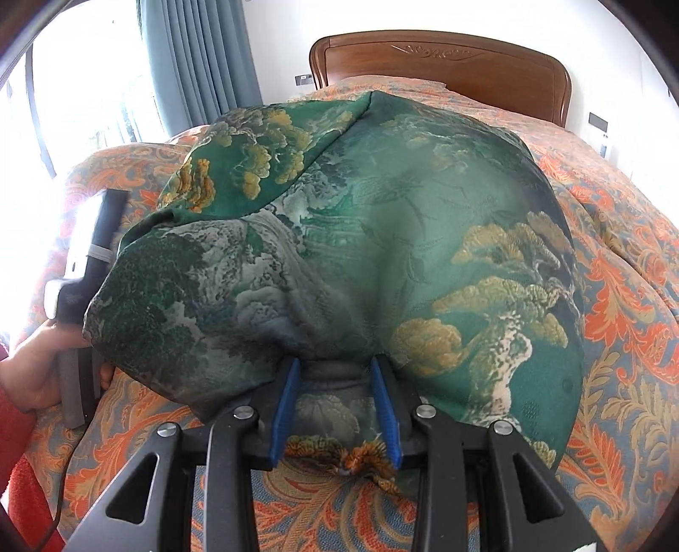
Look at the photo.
Question: depth from camera for point 340,358
Reply in plain English.
Answer: Its depth is about 4.4 inches.

Question: Give me the range from the camera to point 164,276. Reply in plain English.
Answer: 3.3 inches, roughly.

Question: Out of point 287,97 and point 215,369, which is closer in? Reply in plain English.
Answer: The closer one is point 215,369.

Question: Work out how far point 287,97 is from point 164,276. Reply in plain English.
Answer: Roughly 89.0 inches.

Question: Quick one: depth of point 397,397? Reply in plain English.
Answer: It's 3.3 inches away.

Question: Report the point-to-point distance between point 397,397 and point 429,286. Reply in plain English.
Answer: Best guess: 1.9 inches.

